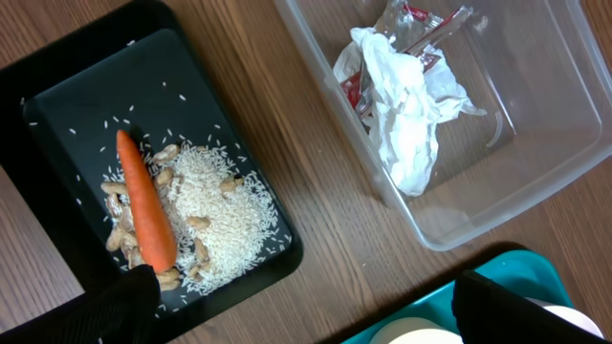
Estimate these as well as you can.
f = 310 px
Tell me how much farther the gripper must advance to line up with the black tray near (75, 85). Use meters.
0.226 m
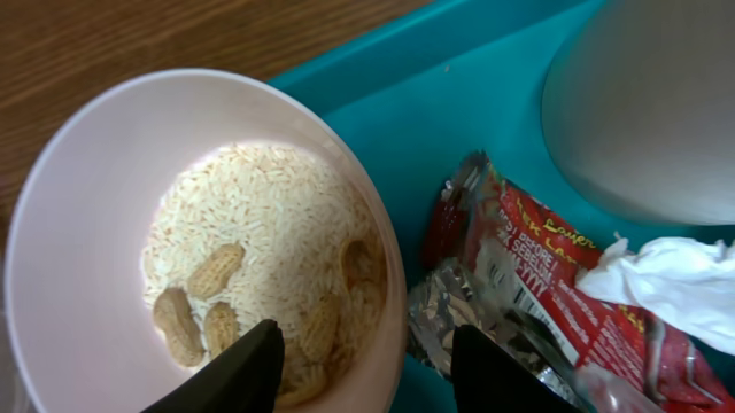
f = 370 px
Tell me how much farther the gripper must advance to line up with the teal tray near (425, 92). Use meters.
0.064 m
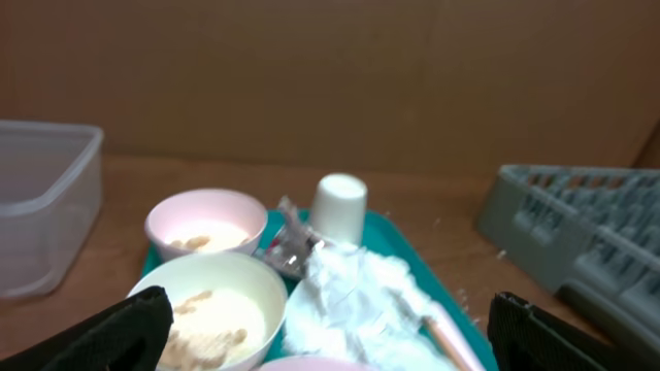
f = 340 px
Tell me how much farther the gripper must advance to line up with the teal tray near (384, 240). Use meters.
0.302 m
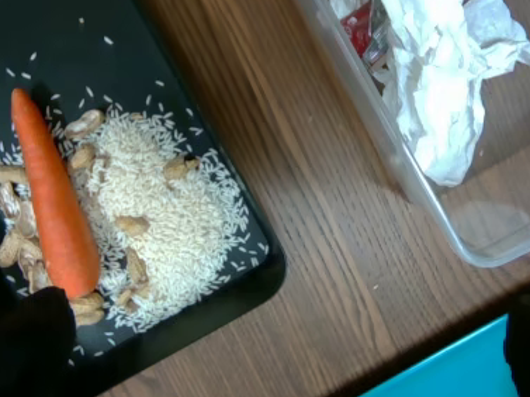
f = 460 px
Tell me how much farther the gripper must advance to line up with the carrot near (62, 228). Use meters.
0.160 m
